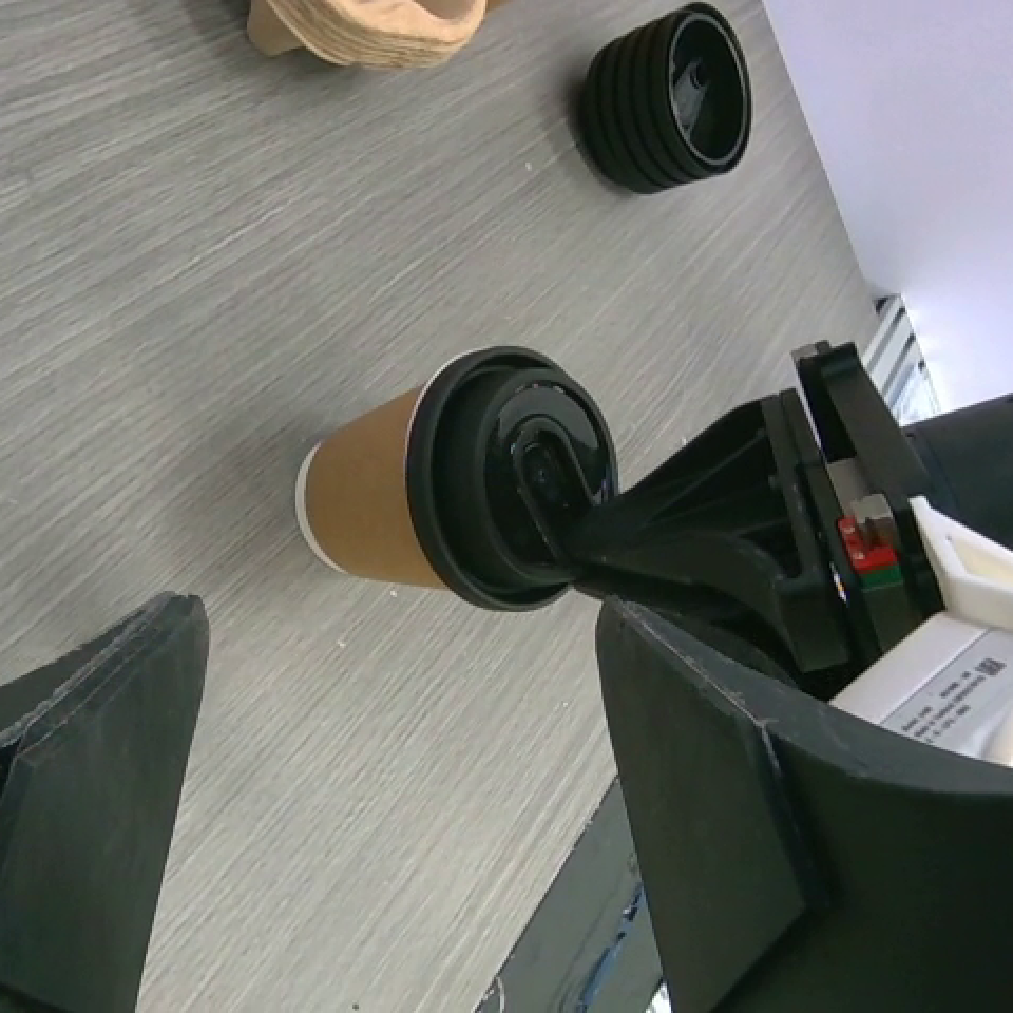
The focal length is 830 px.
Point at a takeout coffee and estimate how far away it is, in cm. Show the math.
Location: (368, 503)
Edge pixels: (347, 572), (601, 420)
Size in pixels = √((601 - 347)² + (572 - 420)²) = 296 px
Actual size ≈ 10.9 cm
Depth = focal length · actual size / size in pixels = 830 · 10.9 / 296 = 30.6 cm
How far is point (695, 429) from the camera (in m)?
0.532
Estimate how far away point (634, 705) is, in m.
0.125
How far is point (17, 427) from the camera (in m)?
0.270
